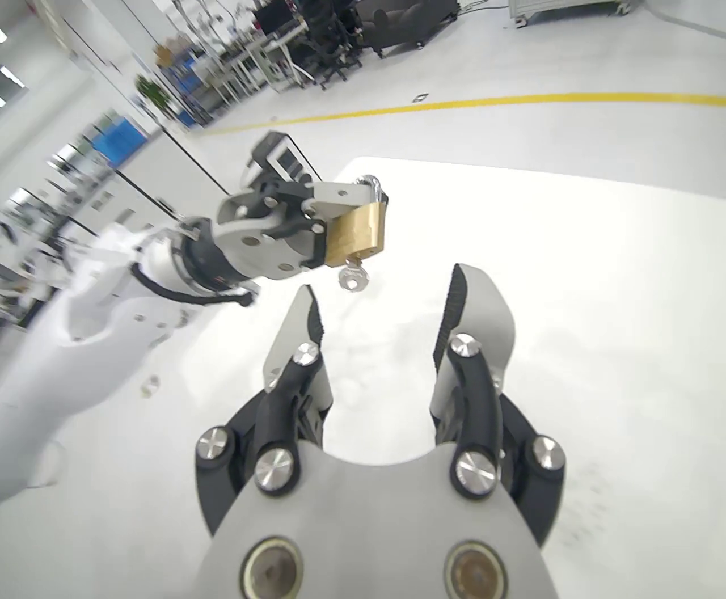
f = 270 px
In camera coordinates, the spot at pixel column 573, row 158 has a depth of 125 cm.
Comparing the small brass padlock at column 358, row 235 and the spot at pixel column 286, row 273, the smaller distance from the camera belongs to the small brass padlock at column 358, row 235.
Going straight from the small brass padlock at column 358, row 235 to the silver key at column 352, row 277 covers 3 cm.
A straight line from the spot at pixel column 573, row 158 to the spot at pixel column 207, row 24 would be 620 cm long.
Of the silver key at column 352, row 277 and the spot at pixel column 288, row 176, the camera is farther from the spot at pixel column 288, row 176.
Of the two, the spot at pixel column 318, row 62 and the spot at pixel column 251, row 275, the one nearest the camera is the spot at pixel column 251, row 275.
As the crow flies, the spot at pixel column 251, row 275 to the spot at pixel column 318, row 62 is 488 cm.
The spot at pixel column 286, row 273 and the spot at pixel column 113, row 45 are 676 cm apart.
